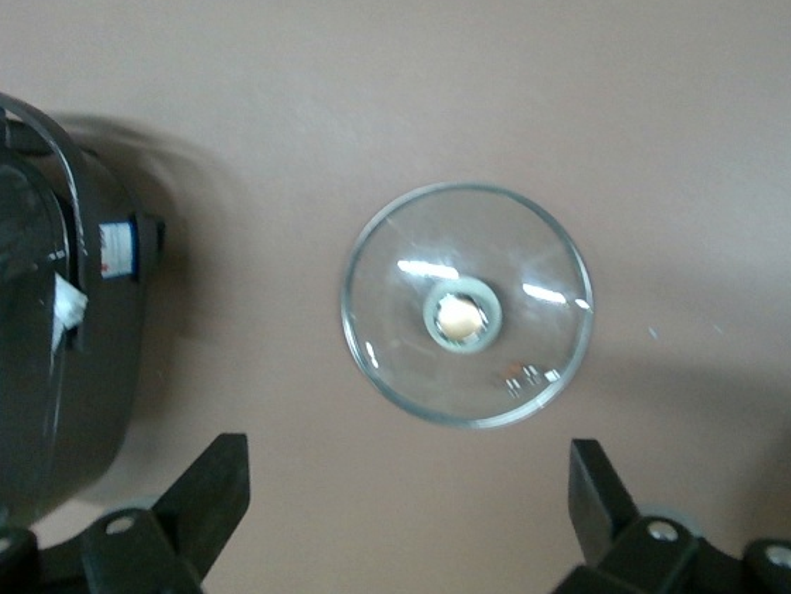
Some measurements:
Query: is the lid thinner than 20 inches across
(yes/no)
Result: yes
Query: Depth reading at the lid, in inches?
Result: 21.2 inches
